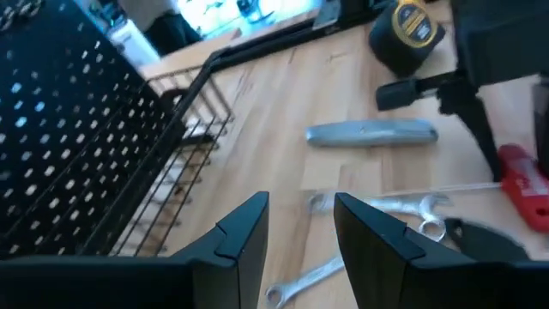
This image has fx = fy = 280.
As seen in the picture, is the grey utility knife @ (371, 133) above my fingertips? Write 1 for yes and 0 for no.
1
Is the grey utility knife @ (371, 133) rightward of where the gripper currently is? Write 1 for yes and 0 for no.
1
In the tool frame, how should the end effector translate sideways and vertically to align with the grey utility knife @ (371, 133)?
Right: 3.6 in / down: 1.0 in
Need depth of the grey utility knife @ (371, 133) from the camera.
Approximately 12.1 in
